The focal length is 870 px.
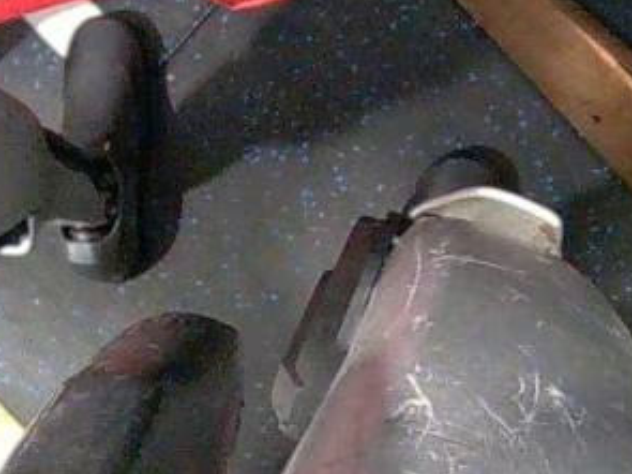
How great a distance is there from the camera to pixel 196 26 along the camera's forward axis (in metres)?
0.647

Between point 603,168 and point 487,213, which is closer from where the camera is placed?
point 487,213

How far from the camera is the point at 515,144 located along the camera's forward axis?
23.74 inches

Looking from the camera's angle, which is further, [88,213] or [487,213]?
[88,213]

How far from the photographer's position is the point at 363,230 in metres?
0.286

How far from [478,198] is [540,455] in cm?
17.8

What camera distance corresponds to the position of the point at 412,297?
0.179m

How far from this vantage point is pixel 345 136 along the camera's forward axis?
63.0 cm

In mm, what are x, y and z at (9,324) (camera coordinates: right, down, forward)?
(-257, 75, 749)

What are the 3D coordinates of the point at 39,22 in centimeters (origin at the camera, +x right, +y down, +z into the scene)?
(-20.9, -16.3, 68.3)

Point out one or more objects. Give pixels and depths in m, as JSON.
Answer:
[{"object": "caster wheel", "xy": [106, 142], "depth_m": 0.624}]

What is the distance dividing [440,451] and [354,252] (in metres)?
0.159

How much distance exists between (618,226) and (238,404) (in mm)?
545

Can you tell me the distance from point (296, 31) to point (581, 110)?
21.9 centimetres

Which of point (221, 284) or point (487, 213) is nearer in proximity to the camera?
point (487, 213)

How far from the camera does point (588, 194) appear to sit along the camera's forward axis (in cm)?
59.5

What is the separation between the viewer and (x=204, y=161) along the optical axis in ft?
2.164

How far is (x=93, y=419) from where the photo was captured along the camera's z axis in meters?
0.071
